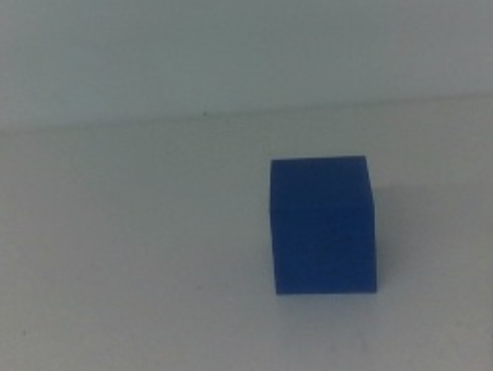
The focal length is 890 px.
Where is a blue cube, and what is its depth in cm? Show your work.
Pixel: (322, 190)
Opposite edges: (320, 157), (325, 293)
Apparent size = sqrt((325 - 320)^2 + (293 - 157)^2) = 136 px
Physical size ≈ 6.9 cm
Depth = focal length * physical size / apparent size = 890 * 6.9 / 136 = 45.2 cm
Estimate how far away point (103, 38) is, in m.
0.631
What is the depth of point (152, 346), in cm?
42.7
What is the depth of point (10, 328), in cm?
45.0
